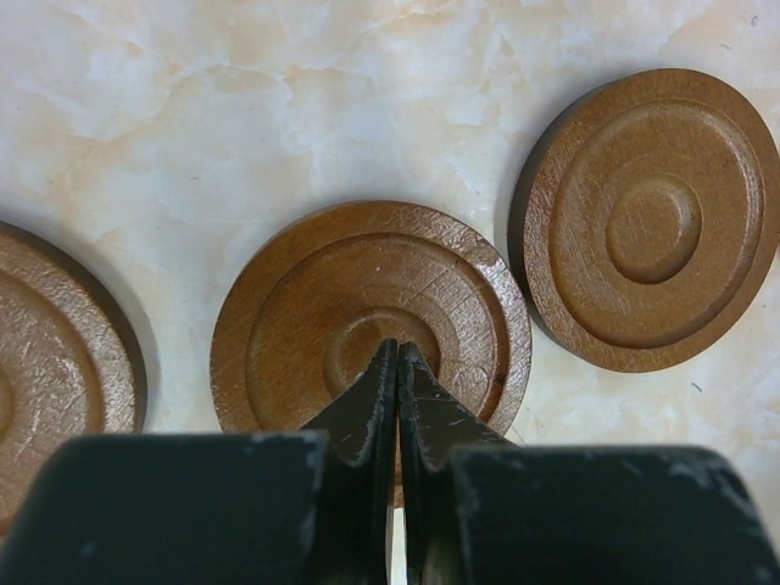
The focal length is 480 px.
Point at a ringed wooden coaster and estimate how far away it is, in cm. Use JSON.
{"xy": [363, 273], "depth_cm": 15.6}
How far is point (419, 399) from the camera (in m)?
0.10
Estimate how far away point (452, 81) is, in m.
0.16
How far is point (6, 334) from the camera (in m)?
0.14
